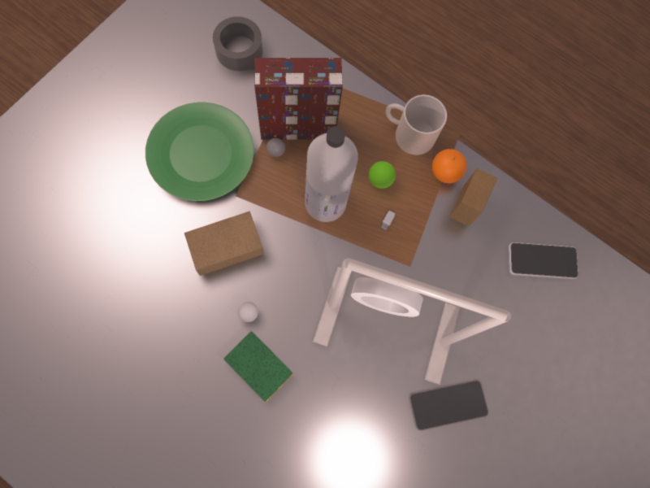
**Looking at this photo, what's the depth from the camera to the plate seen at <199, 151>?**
1.22 metres.

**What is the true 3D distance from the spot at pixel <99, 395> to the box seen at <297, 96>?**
0.68 metres.

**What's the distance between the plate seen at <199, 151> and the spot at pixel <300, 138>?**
0.22 metres.

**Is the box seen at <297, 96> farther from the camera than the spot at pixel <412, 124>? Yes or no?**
No.

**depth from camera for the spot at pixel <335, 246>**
1.18 metres.

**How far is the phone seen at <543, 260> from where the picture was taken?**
1.19 metres.

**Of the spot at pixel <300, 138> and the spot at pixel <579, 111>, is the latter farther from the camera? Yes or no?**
Yes.

